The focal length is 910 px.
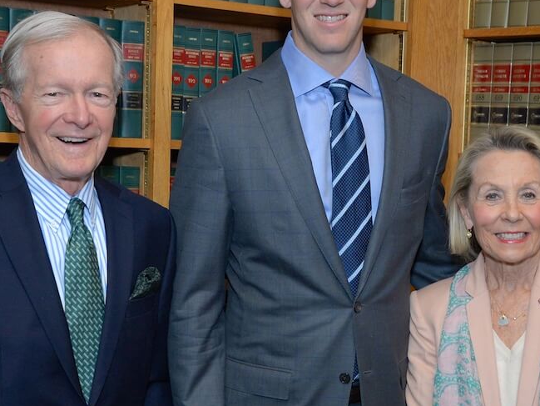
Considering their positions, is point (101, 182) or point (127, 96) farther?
point (127, 96)

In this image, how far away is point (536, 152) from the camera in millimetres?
2064

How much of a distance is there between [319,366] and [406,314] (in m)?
0.27

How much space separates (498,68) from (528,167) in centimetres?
120

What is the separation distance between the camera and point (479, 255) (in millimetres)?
2127

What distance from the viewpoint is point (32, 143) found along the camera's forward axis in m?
1.70

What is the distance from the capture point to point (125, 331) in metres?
1.73

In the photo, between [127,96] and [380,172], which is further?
[127,96]

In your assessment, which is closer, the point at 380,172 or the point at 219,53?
the point at 380,172

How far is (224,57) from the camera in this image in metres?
2.96

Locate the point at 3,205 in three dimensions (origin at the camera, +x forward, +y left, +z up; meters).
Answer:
(1.64, 0.48, 0.00)

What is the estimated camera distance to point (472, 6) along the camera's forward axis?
10.5ft

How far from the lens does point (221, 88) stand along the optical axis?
2025 millimetres

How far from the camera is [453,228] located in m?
2.17

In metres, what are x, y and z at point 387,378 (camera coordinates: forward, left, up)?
(1.99, -0.25, -0.38)

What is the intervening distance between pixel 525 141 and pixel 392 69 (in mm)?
361

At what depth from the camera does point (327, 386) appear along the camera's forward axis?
1.93 meters

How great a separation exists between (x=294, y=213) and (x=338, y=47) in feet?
1.26

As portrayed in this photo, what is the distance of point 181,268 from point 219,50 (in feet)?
3.96

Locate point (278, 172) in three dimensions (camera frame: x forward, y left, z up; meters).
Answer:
(1.94, -0.02, 0.06)

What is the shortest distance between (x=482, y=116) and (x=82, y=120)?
1.87 meters
